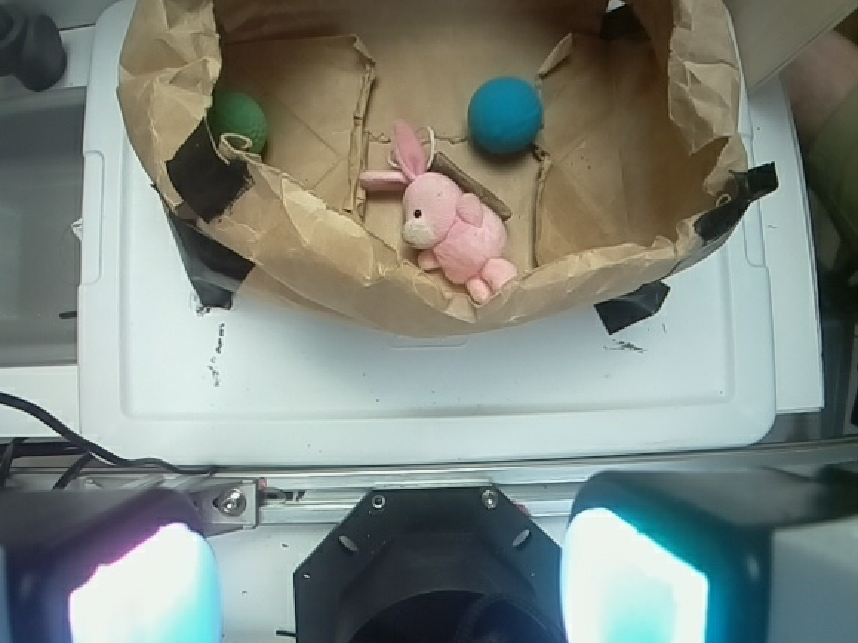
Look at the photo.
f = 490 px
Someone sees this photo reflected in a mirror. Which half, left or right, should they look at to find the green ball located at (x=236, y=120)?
right

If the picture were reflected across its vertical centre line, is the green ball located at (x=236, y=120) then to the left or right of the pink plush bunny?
right

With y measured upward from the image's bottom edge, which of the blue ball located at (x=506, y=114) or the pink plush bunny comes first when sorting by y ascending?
the pink plush bunny

